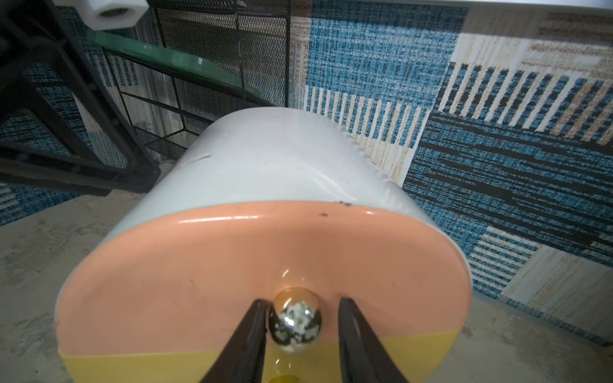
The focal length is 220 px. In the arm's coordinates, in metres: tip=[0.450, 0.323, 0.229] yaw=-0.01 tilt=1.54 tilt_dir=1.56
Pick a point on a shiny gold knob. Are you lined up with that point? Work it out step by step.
Shiny gold knob: at (294, 319)
Going straight down, the gripper lands at: (304, 312)
Error right in the image ≈ -0.004 m
Error up in the image ≈ -0.008 m
Image right, in the arm's axes = (cos(yaw), sin(yaw)) = (cos(-0.01), sin(-0.01)) = (1.000, -0.010)
Image up, in the arm's axes = (-sin(yaw), cos(yaw)) = (0.010, 1.000)
Move = error right × image right + error up × image up = -0.004 × (1.000, -0.010) + (-0.008) × (0.010, 1.000) = (-0.004, -0.008) m
New position = tip + move = (0.450, 0.323) + (-0.004, -0.008) = (0.446, 0.315) m
Length of the move = √((-0.004)² + (-0.008)²) = 0.009 m
Lined up (within 0.02 m)? 0.009 < 0.02, so yes
